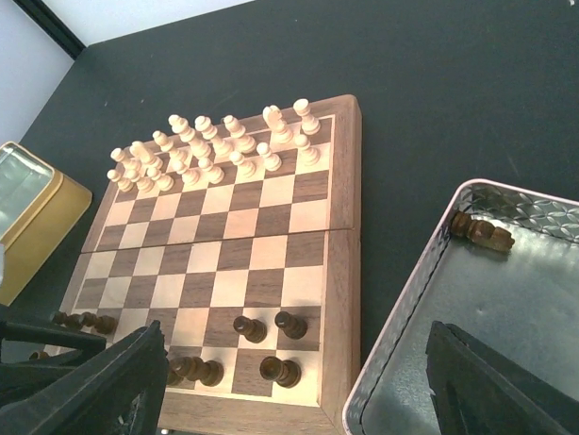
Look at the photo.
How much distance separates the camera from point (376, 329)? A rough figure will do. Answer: 26cm
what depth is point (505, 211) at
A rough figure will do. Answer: 25cm
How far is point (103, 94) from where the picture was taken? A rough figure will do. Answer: 60cm
